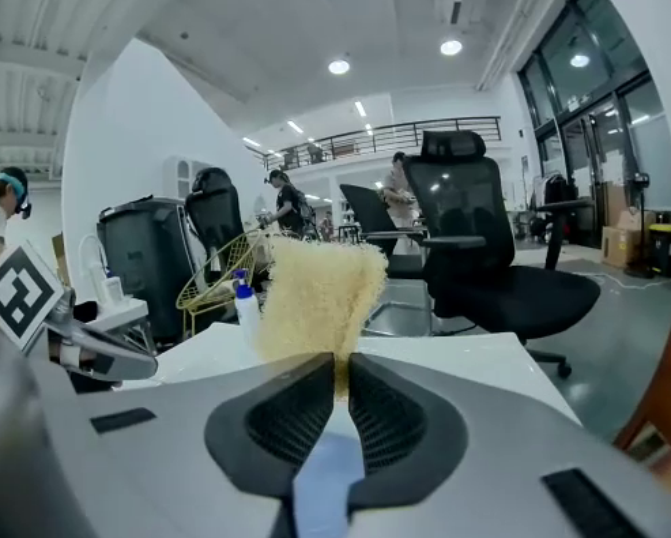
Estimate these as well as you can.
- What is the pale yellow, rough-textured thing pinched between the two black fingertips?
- It looks like a piece of sponge or loofah.
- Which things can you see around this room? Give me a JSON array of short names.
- ["gripper", "sponge", "white table", "bottle with blue top", "office chairs", "yellow wire chair", "large dark bin", "people", "black-and-white marker", "cardboard boxes", "balcony railing", "ceiling lights", "windows"]
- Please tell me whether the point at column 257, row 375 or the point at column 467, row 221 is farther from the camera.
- Farther: the point at column 467, row 221
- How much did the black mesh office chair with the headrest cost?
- The photo gives no way to tell what the chair cost.
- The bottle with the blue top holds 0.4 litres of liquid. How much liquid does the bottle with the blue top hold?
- 0.4 litres
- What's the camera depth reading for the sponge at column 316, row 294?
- About 4.4 in.
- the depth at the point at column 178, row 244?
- Roughly 49.5 in from the viewpoint.
